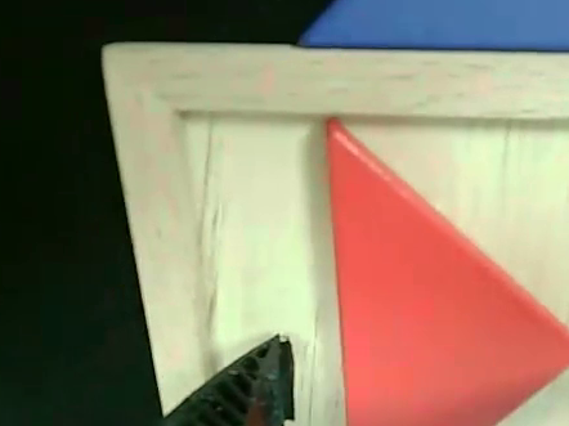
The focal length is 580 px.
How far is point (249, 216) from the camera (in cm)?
11.6
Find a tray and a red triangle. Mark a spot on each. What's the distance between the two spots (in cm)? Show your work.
Tray: pixel (146, 233), depth ≈ 11.2 cm
Red triangle: pixel (416, 324), depth ≈ 12.5 cm
Difference in the image plane ≈ 5.6 cm
Depth difference = 12.5 - 11.2 = 1.3 cm
Total distance = √(difference in the image plane² + depth difference²) = √(5.6² + 1.3²) = 5.7 cm
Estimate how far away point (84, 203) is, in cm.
11.4
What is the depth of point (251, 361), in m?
0.116
